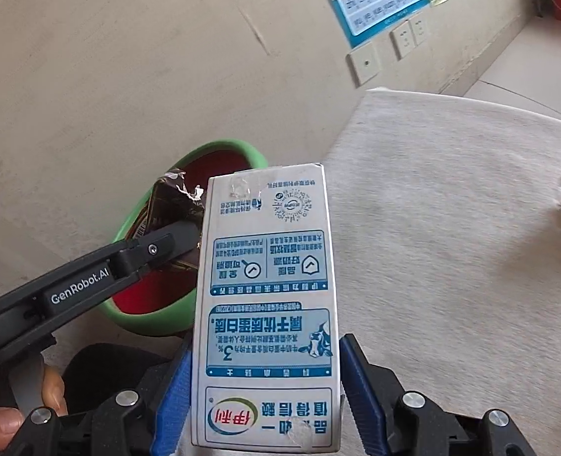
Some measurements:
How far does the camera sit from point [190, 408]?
Roughly 8.8 cm
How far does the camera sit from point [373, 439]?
Roughly 6.3 cm
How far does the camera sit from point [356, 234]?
Roughly 24.7 cm
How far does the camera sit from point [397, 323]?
Roughly 19.1 cm
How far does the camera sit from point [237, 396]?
Roughly 8.8 cm
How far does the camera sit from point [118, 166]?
Roughly 44.3 cm
